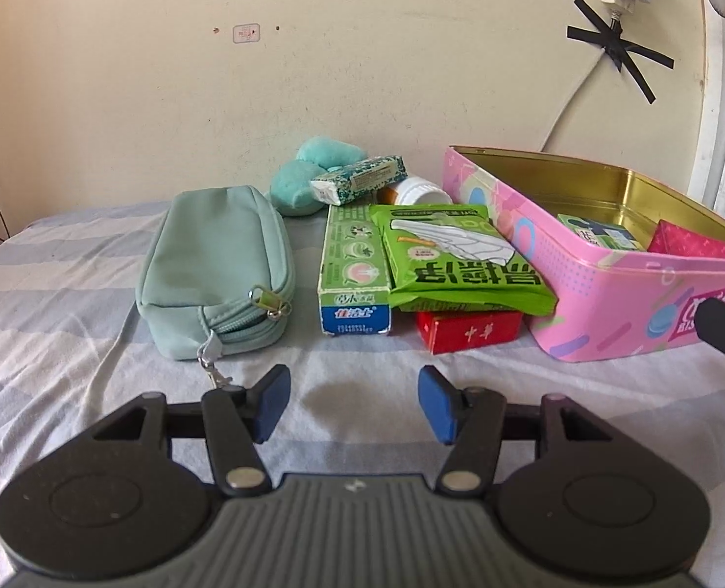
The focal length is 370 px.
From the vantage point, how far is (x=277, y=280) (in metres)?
0.219

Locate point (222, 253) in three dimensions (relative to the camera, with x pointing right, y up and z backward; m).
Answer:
(-0.103, 0.030, -0.256)

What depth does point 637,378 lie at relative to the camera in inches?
6.69

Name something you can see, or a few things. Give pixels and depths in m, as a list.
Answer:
- green wipes packet (454,257): 0.189 m
- mint zip pouch (214,266): 0.238 m
- red box (469,332): 0.193 m
- pink macaron tin (607,295): 0.159 m
- striped bedsheet (68,286): 0.253 m
- cream wall (263,95): 0.388 m

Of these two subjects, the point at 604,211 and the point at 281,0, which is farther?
the point at 604,211

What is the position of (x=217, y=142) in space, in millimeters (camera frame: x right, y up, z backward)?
(-185, 195, -415)

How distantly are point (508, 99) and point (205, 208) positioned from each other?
388 mm

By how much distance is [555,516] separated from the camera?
0.048m

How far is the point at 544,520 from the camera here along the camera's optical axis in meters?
0.047

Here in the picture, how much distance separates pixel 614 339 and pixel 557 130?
37.4 centimetres

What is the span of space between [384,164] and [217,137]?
0.803ft

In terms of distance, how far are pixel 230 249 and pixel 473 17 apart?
39.4cm

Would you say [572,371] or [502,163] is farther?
[502,163]

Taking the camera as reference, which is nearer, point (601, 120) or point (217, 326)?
point (217, 326)

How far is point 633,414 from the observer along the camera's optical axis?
0.149 m

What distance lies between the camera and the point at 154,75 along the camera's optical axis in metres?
0.352

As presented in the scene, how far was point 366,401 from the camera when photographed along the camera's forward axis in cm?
17.0

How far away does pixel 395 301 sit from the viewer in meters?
0.171
